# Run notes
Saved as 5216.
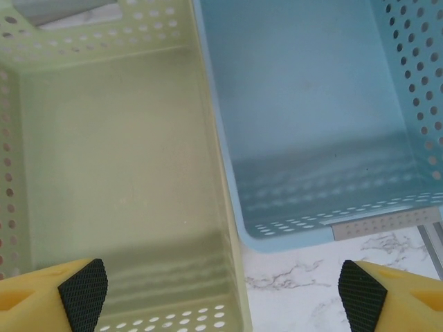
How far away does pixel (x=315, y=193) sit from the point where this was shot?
Roughly 27.9 centimetres

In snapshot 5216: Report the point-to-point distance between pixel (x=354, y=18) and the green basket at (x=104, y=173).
Roughly 32.3 centimetres

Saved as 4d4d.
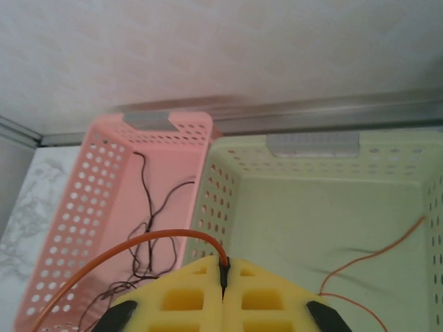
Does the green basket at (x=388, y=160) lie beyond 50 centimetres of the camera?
Nope

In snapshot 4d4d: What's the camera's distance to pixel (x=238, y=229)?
Roughly 32.3 centimetres

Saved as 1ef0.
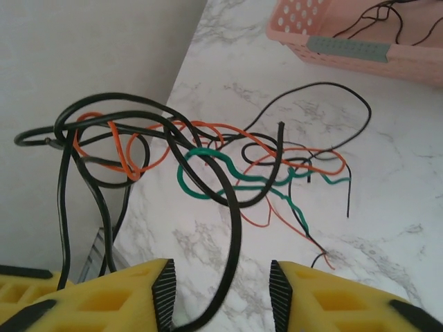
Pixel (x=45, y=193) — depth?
Roughly 51.2 centimetres

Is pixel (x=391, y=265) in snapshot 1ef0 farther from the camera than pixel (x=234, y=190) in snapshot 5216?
Yep

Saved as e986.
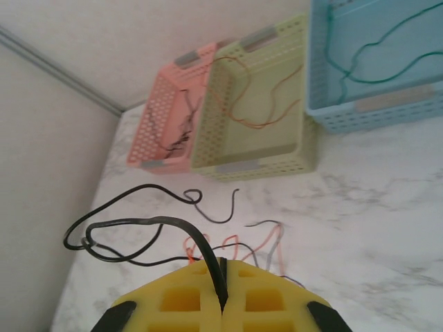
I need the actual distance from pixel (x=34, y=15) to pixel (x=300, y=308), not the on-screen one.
Roughly 87.3 centimetres

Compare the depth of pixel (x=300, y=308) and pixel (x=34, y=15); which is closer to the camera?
Pixel (x=300, y=308)

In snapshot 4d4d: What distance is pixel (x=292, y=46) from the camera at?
Roughly 24.9 centimetres

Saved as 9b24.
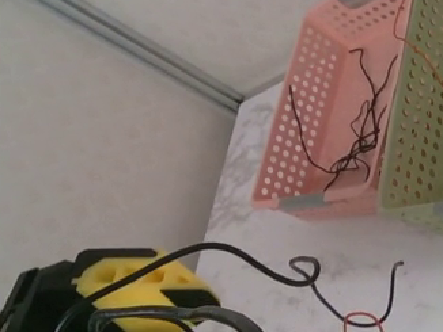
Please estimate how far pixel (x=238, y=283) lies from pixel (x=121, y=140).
Roughly 34.0 centimetres

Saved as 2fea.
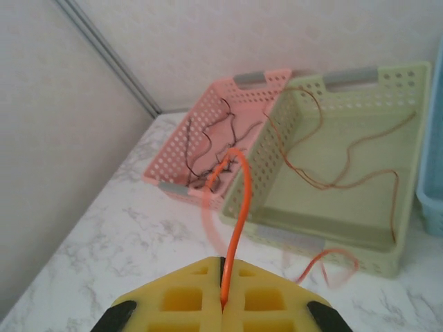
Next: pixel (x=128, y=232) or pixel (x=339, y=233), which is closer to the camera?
Pixel (x=339, y=233)

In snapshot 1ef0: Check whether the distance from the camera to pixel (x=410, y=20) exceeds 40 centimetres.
Nope

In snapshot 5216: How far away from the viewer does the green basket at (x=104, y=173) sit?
Roughly 27.9 centimetres

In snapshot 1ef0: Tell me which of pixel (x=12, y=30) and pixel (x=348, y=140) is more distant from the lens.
Pixel (x=12, y=30)

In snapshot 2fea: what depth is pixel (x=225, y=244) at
Roughly 43.0 centimetres

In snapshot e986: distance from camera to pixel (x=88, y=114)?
Roughly 92.3 centimetres

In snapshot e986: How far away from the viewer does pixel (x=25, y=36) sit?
Roughly 74.3 centimetres

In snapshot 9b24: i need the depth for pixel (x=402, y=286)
Roughly 50.5 centimetres

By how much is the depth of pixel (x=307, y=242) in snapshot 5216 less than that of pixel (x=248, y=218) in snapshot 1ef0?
18.6 centimetres

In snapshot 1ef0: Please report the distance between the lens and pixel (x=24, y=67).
Roughly 42.9 centimetres

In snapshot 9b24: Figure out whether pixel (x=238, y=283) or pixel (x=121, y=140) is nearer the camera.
Pixel (x=238, y=283)

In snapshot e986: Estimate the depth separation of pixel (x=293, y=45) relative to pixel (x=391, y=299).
Roughly 22.5 centimetres

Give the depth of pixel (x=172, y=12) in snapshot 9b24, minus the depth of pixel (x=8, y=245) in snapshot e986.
20.0 centimetres

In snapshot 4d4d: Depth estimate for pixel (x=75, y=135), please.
Roughly 55.6 centimetres

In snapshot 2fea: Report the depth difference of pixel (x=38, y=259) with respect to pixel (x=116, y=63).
Roughly -11.0 centimetres

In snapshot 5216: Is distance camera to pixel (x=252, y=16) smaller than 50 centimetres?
Yep

